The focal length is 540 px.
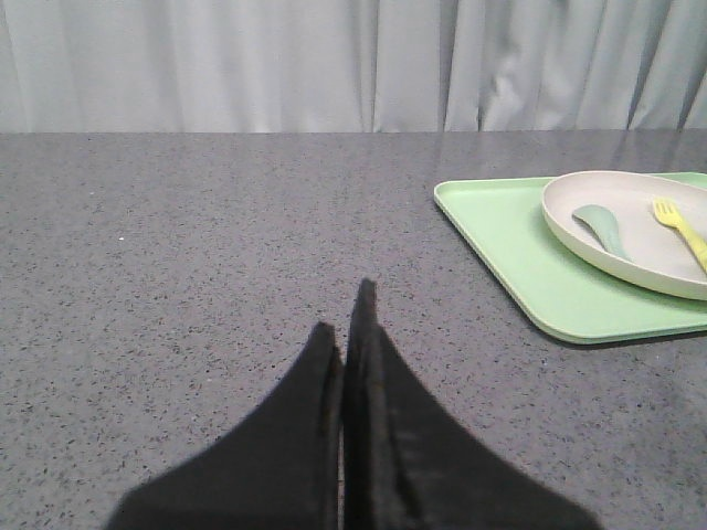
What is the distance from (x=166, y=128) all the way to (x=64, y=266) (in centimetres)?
32.9

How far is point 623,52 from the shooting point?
2.671 feet

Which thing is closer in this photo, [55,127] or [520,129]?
[55,127]

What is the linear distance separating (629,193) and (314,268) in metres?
0.37

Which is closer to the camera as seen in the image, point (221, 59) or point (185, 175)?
point (185, 175)

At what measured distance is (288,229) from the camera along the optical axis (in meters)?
0.51

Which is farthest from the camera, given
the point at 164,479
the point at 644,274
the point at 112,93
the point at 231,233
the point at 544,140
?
the point at 544,140

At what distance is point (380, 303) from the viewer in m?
0.42

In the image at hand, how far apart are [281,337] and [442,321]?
0.394 ft

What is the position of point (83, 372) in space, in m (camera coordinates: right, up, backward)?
(-0.168, -0.082, -0.338)

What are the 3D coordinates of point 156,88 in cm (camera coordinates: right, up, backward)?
(-25.1, 19.2, -69.0)

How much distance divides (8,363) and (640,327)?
1.433ft

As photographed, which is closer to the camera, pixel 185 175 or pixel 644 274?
pixel 644 274

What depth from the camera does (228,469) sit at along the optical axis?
6.5cm

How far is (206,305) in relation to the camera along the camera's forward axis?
1.324ft

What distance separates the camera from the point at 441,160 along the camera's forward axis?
2.286 ft

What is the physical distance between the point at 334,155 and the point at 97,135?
301 millimetres

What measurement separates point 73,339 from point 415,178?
40.4 centimetres

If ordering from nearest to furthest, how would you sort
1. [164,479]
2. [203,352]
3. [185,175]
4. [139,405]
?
[164,479]
[139,405]
[203,352]
[185,175]

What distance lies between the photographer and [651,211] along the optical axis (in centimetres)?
58.1

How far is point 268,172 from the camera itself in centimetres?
62.8

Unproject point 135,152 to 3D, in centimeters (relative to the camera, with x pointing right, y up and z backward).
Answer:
(-26.2, 10.5, -65.1)

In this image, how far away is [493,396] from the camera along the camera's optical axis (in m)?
0.34
